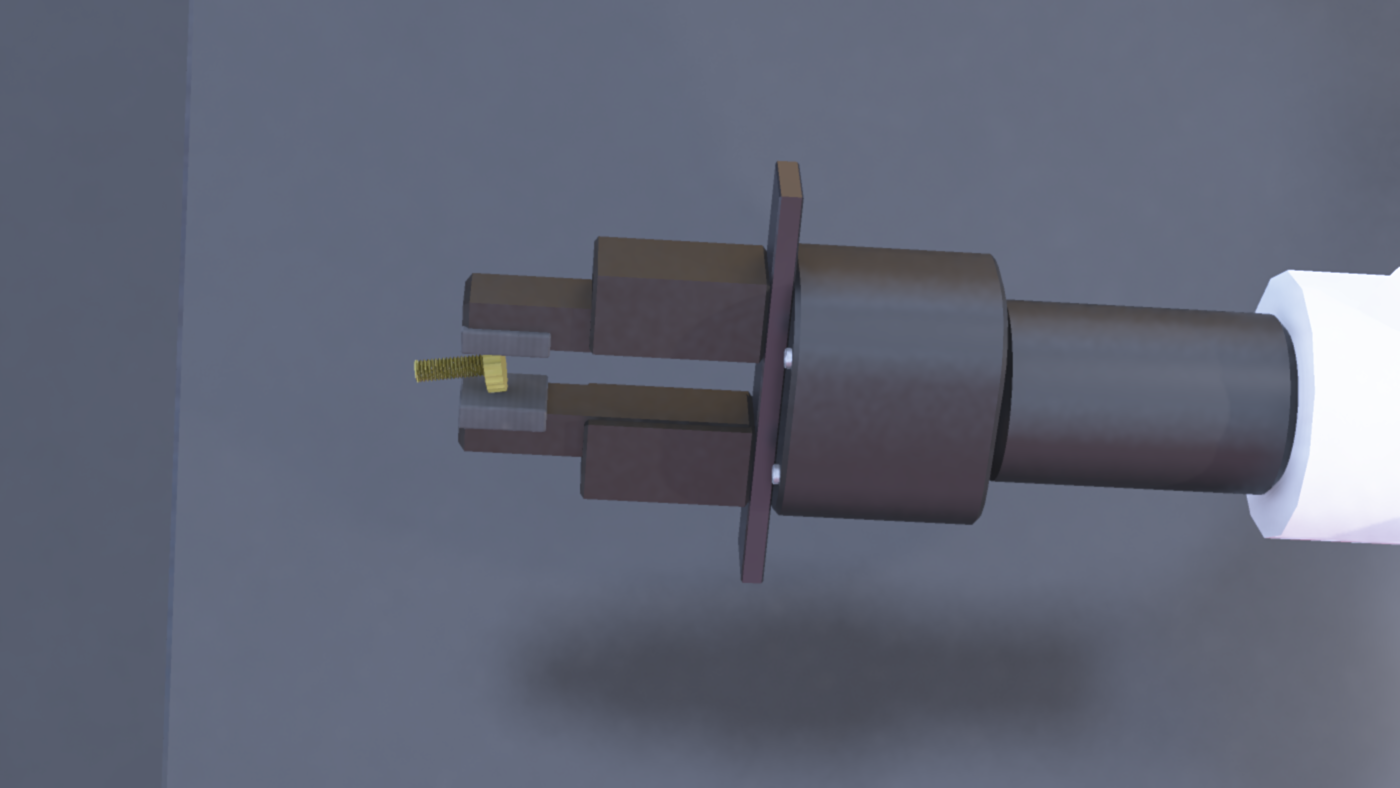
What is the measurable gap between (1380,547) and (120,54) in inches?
43.28

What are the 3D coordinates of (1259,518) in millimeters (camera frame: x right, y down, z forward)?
(148, 33, 708)

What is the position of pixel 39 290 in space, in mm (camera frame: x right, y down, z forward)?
(-414, -65, 1685)

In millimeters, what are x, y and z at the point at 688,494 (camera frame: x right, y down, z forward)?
(-3, 26, 695)

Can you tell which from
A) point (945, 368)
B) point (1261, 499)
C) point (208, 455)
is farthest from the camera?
point (208, 455)

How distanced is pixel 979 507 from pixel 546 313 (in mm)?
120

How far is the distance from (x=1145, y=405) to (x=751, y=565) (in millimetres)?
112

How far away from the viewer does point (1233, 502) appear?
85.6cm

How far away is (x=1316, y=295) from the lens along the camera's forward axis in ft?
2.22

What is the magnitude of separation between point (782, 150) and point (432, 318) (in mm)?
129

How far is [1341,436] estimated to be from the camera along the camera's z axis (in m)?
0.67

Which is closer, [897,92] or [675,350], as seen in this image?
[675,350]

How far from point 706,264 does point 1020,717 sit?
9.06 inches

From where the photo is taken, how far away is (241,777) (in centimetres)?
82.3

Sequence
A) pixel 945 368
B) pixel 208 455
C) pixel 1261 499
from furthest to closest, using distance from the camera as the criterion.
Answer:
pixel 208 455
pixel 1261 499
pixel 945 368

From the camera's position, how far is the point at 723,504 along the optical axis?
69.7 cm

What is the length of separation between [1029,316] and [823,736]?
0.20 m

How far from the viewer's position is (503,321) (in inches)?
26.41

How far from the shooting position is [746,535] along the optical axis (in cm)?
70.3

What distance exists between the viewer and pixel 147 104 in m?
1.73

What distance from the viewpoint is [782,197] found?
65.3cm

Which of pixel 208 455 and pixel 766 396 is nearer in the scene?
pixel 766 396

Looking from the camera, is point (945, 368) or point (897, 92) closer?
point (945, 368)
